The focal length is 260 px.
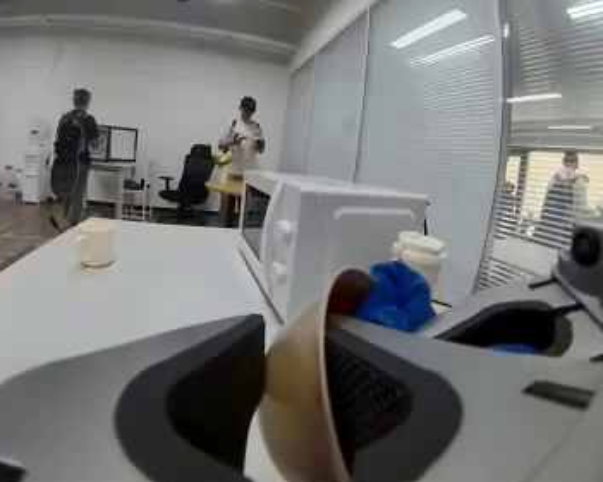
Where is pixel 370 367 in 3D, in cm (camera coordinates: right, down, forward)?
(2.1, 3.9, 7.8)

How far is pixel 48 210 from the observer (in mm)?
2330

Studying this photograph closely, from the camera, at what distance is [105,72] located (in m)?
2.426

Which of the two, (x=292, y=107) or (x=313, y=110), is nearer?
(x=313, y=110)

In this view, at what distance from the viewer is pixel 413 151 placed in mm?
1330

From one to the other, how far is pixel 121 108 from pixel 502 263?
4074mm

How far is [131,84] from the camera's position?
2617 mm

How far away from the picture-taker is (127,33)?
2.362m

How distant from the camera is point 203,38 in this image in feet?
8.988

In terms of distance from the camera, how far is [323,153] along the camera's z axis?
2.327m

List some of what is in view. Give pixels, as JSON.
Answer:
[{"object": "brown bowl", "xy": [306, 431]}]

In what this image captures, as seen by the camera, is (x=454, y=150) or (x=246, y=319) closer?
(x=246, y=319)

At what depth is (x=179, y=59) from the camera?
2758mm

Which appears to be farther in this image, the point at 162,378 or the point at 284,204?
the point at 284,204

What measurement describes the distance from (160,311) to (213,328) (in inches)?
16.38

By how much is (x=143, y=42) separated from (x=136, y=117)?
113.2 cm

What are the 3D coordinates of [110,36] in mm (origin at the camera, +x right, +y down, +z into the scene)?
(-2637, -2724, 2283)

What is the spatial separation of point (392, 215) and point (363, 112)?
62.12 inches
